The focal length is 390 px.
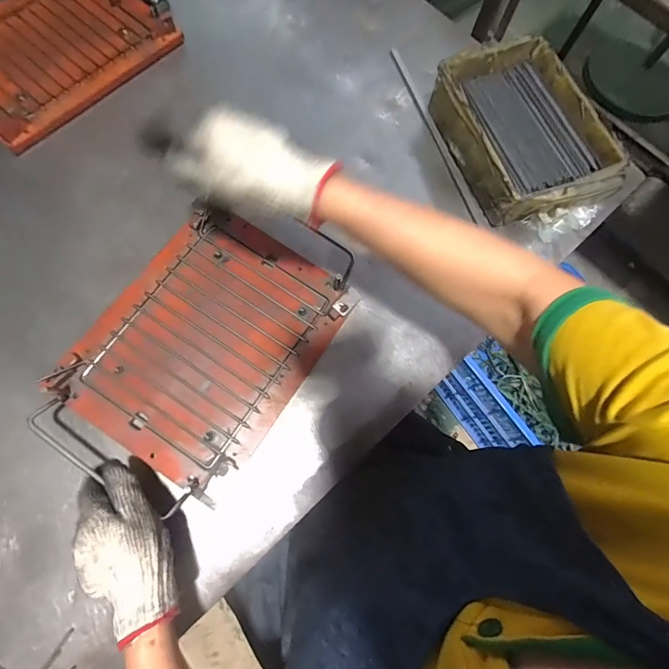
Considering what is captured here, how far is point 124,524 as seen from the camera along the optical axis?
34.8 cm

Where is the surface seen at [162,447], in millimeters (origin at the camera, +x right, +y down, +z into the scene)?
(-192, 127, 433)

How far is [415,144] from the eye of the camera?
0.582 metres

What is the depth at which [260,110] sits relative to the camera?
0.596m

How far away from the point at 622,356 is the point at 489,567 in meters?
0.148

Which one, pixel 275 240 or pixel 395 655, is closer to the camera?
pixel 395 655

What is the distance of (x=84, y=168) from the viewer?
535mm

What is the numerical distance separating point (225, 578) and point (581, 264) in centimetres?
145.0

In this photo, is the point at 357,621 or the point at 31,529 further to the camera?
the point at 31,529

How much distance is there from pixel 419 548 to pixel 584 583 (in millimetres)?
107

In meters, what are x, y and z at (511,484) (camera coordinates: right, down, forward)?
(0.116, 0.099, 0.254)

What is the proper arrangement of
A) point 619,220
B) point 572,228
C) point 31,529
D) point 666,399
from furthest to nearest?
point 619,220, point 572,228, point 31,529, point 666,399

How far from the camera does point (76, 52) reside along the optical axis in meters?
0.576

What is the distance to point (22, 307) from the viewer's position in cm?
48.6

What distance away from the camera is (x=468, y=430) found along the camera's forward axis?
3.747 feet

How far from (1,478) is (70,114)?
48.3 centimetres

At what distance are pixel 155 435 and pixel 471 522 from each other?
34.3cm

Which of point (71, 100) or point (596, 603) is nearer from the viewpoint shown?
point (596, 603)

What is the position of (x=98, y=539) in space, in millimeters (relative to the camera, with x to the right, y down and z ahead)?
(-205, 178, 337)

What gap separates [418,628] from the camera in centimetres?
22.6

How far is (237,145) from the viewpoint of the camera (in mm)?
294

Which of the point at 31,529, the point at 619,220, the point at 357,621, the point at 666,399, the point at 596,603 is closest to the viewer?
the point at 596,603

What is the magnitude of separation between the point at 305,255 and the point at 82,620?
0.472 metres
